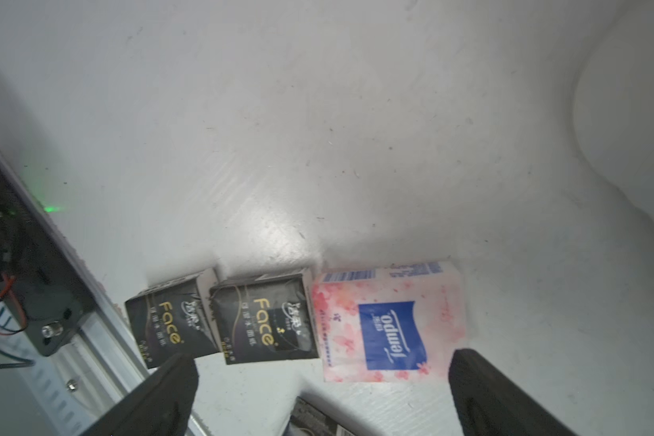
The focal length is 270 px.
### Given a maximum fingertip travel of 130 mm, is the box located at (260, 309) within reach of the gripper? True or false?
true

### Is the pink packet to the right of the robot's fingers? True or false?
true

